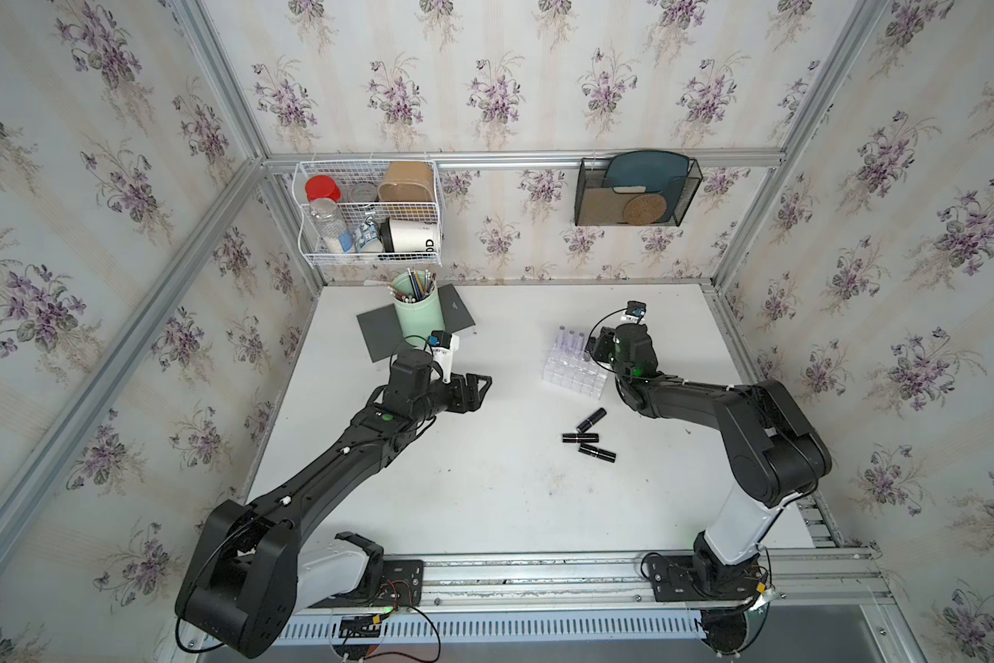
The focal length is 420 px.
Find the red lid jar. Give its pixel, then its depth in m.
(317, 185), 0.938 m
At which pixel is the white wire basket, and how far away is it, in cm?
(376, 212), 96.1 cm
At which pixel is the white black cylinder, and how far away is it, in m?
(395, 235), 0.936 m
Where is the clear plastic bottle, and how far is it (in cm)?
(325, 216), 85.9 cm
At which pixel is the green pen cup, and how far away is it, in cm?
(417, 300), 91.9 cm
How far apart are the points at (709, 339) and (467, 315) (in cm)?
64.1
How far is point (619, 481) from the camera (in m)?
0.874
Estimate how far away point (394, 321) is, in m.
1.001
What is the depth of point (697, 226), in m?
1.136
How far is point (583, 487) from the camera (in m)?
0.863
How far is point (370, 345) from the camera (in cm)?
104.1
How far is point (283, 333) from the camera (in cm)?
109.2
